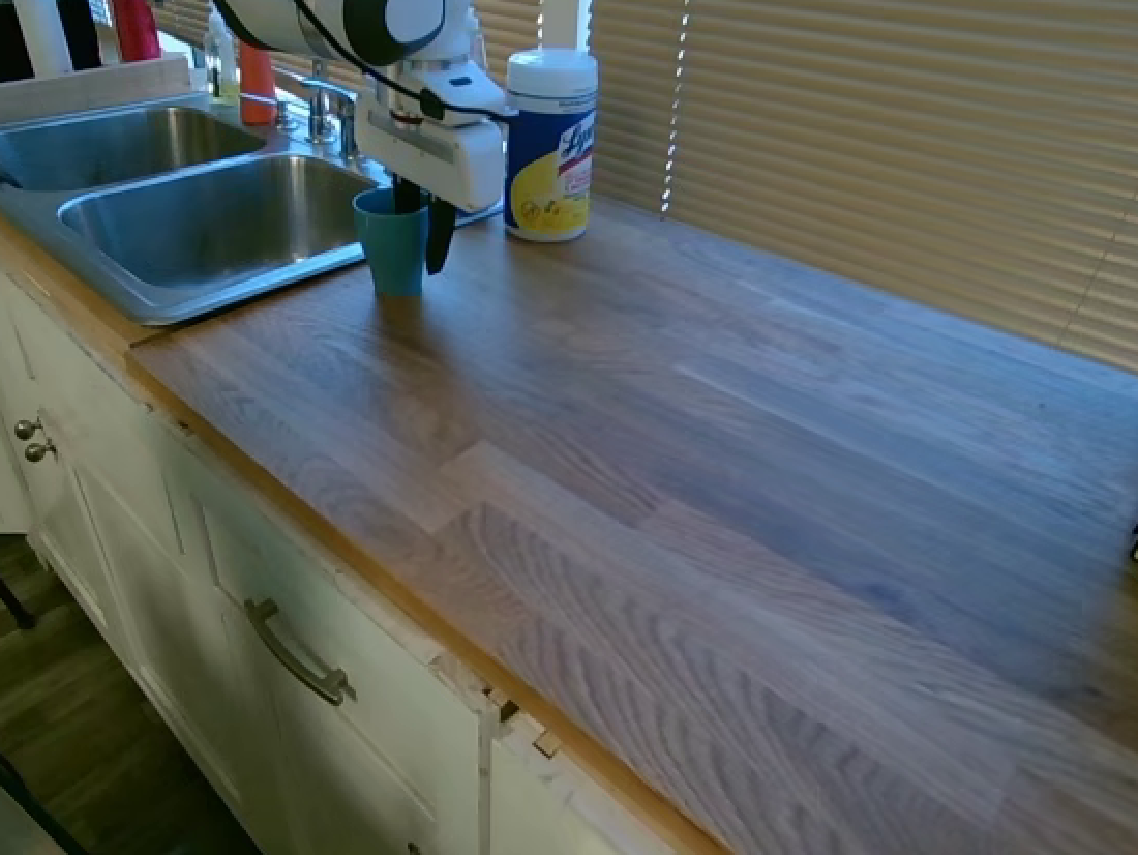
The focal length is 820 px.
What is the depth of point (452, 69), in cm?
70.8
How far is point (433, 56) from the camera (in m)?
0.69
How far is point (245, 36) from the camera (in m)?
0.67
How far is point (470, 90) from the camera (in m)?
0.70
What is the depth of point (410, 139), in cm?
77.2
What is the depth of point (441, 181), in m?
0.75
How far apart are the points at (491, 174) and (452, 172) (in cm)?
3.9
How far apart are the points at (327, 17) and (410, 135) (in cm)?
17.7
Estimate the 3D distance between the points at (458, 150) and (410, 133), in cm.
8.4
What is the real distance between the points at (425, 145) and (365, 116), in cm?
9.9
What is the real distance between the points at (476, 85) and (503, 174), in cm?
7.9
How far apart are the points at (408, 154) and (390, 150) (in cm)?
3.3
